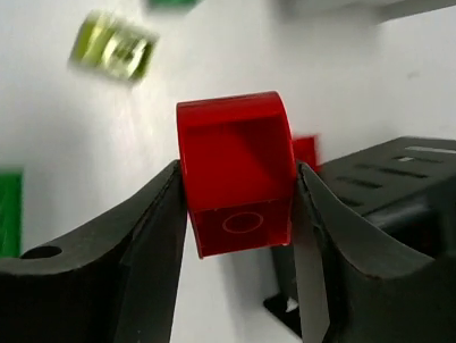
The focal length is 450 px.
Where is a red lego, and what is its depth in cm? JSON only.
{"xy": [235, 144], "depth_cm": 12.9}
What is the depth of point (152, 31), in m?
0.333
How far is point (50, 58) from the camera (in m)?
0.302
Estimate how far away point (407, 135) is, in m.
0.447
